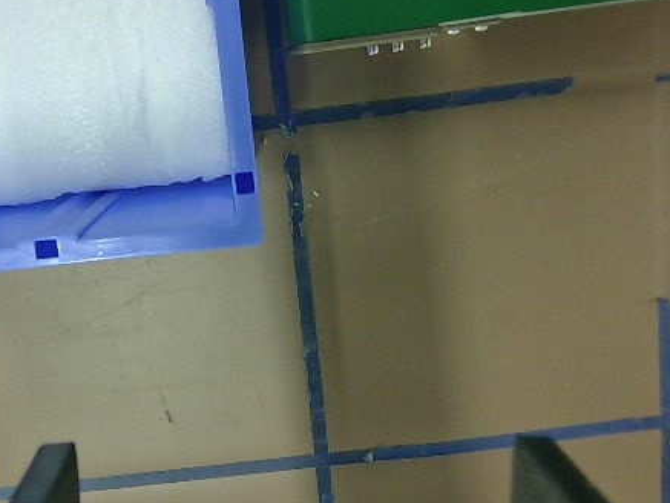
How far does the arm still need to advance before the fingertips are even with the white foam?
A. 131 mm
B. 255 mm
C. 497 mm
B
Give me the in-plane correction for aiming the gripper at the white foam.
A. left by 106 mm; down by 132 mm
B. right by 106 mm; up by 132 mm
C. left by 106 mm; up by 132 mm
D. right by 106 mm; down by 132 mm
C
